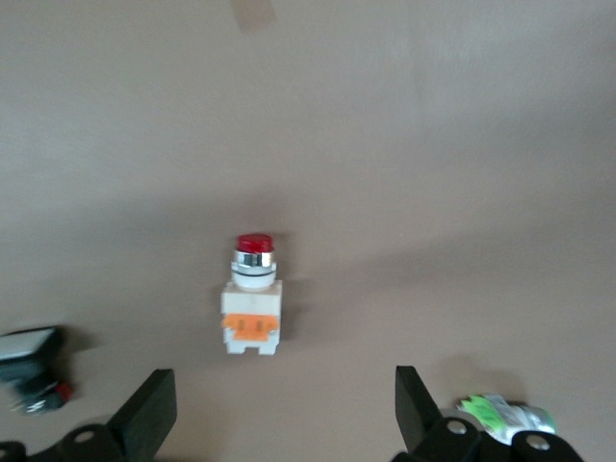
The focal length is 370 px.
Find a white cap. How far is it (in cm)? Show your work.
Pixel: (253, 281)
Edges: (234, 281), (274, 279)
Apparent size = sqrt((274 - 234)^2 + (281 - 279)^2) = 40 px
Actual size ≈ 2.6 cm
Depth = focal length * actual size / apparent size = 370 * 2.6 / 40 = 24.1 cm
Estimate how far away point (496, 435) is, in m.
0.26
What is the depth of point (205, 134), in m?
0.24
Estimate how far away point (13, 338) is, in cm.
26.0
